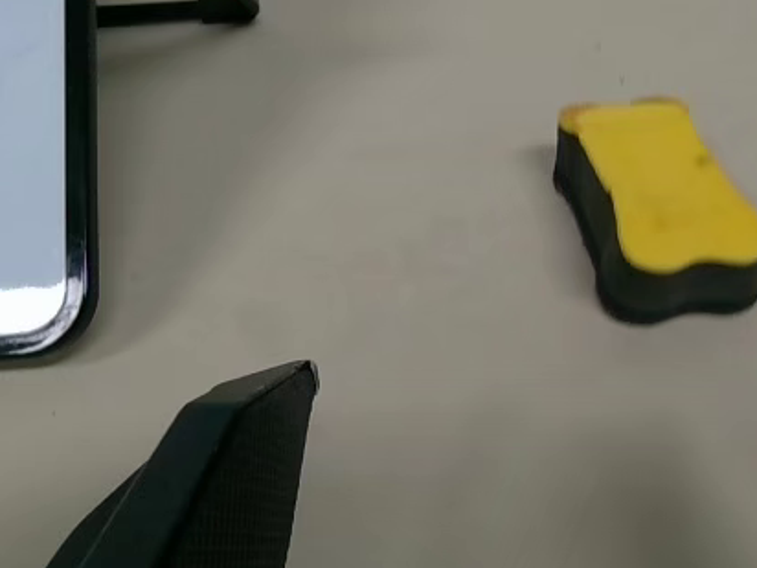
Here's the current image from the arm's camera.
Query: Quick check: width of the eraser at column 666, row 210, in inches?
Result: 1.5
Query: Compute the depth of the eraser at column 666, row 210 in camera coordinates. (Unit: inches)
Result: 6.7
